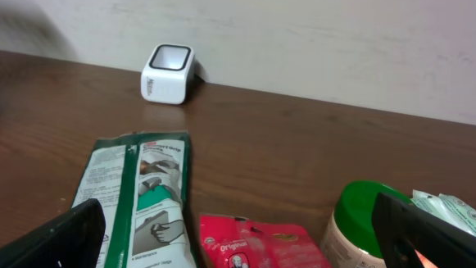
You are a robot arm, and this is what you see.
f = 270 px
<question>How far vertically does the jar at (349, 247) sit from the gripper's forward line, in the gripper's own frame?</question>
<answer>Down 112 millimeters.</answer>
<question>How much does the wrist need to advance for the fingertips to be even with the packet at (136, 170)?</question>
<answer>Approx. 193 millimeters.</answer>
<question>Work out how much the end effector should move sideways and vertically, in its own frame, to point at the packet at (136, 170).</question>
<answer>Left 118 millimeters, then down 113 millimeters.</answer>
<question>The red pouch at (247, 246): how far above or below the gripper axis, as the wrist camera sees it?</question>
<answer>Down 122 millimeters.</answer>
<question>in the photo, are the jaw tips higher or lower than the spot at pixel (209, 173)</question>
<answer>Lower.</answer>
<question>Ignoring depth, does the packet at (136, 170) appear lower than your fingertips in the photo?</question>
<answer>No.</answer>
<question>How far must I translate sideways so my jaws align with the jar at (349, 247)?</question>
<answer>Right 95 millimeters.</answer>
